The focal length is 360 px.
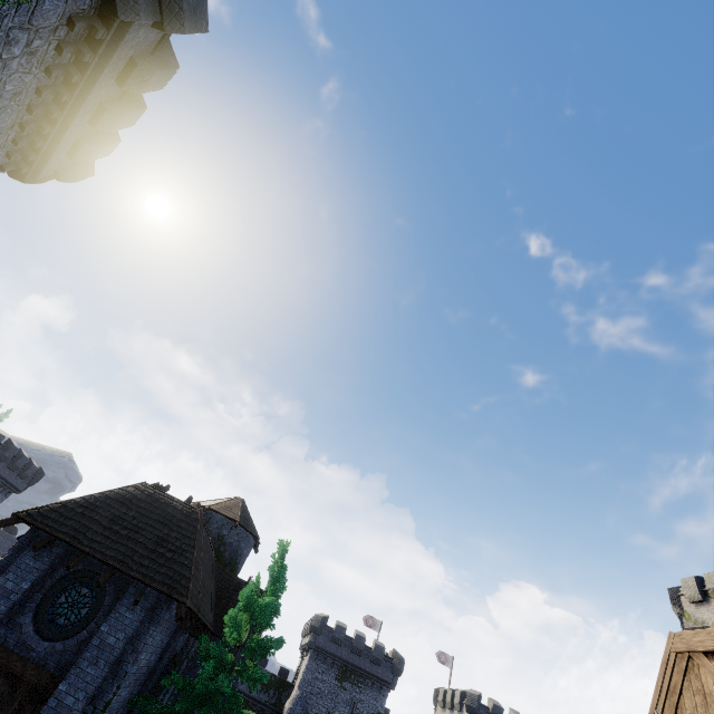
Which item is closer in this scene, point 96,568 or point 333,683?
point 96,568

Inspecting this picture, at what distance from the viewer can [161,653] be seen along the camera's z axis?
543 inches

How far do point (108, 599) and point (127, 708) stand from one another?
11.9 ft

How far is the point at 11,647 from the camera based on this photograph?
11062 millimetres

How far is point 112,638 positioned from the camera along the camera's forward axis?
11.5 meters

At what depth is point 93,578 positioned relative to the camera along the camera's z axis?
12633mm

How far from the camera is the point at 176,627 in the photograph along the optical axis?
1440 centimetres

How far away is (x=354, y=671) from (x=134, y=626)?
4091 centimetres

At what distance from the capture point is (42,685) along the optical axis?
10.7m

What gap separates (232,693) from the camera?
1386 cm

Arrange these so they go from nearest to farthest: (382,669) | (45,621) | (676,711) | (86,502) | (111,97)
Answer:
(676,711) → (45,621) → (111,97) → (86,502) → (382,669)

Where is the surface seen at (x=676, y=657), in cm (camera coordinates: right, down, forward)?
(714, 672, 798)

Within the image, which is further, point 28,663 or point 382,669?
point 382,669

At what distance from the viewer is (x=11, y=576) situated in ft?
39.1

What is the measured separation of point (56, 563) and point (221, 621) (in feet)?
42.1

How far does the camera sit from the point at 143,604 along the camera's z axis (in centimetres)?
1217

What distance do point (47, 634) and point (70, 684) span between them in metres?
1.87

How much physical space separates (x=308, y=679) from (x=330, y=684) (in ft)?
8.44

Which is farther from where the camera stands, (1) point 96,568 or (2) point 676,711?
(1) point 96,568

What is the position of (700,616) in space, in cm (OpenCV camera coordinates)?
(2835, 2143, 2950)

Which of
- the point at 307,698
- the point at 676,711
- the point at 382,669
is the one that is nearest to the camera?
the point at 676,711

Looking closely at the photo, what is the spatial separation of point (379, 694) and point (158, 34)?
57.3m

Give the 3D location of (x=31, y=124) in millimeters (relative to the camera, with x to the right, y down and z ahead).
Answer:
(-11337, -8109, 12445)
